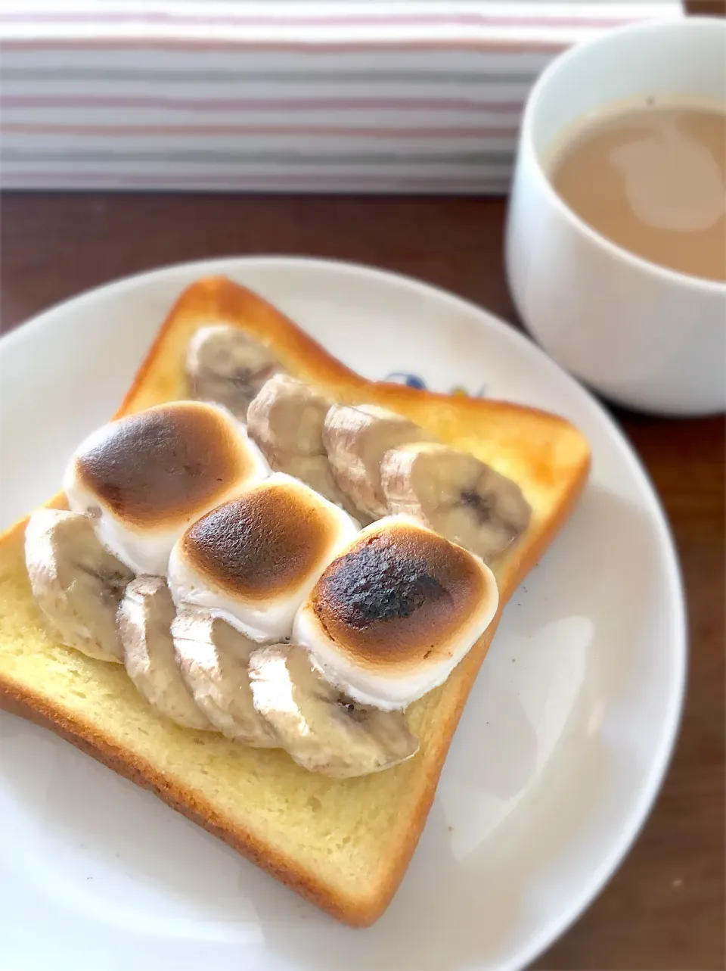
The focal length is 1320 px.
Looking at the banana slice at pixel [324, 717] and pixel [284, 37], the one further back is pixel [284, 37].
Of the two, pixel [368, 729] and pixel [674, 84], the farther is pixel [674, 84].
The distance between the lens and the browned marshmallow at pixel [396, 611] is 0.297 m.
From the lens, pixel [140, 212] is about 0.409 m away.
